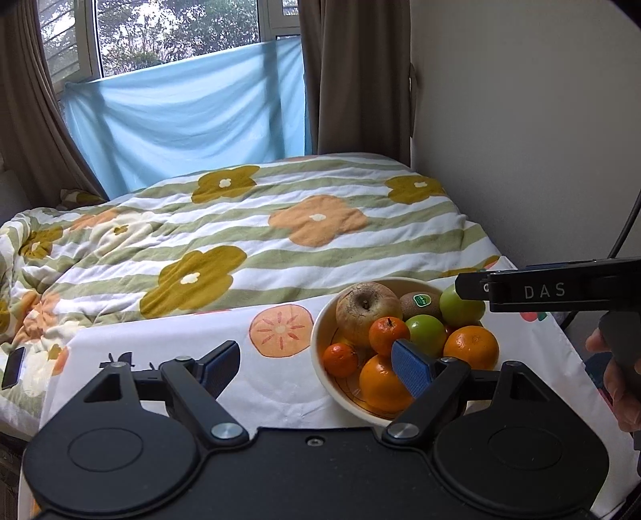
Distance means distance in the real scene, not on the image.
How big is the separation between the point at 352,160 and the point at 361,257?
0.647 meters

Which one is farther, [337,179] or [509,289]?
[337,179]

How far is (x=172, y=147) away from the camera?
1.332 m

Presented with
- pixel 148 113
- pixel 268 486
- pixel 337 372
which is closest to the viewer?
pixel 268 486

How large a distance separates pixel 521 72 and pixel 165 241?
1.266m

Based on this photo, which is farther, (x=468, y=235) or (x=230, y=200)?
(x=230, y=200)

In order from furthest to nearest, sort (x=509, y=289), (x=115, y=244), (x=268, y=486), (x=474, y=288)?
1. (x=115, y=244)
2. (x=474, y=288)
3. (x=509, y=289)
4. (x=268, y=486)

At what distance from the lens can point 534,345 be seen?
0.311 meters

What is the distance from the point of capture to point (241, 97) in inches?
50.32

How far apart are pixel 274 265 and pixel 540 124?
878 millimetres

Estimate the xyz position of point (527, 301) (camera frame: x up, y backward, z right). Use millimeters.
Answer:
(-12, -123, 107)

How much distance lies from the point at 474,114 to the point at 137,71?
1.536m

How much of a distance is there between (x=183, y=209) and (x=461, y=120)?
3.690 ft

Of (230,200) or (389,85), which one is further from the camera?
(389,85)

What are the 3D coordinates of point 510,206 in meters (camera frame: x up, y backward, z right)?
(0.241, -0.840, 0.664)

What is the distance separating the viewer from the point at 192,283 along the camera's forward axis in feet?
2.296

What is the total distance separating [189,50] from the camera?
3.467 ft

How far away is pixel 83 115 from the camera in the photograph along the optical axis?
1.041 m

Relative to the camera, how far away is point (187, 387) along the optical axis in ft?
0.264

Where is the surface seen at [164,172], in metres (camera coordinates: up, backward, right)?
(0.567, -1.399, -0.819)

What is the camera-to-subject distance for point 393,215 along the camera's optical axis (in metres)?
0.896

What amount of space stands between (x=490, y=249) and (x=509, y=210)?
11.45 inches

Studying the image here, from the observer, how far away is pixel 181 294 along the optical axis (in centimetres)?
67.6
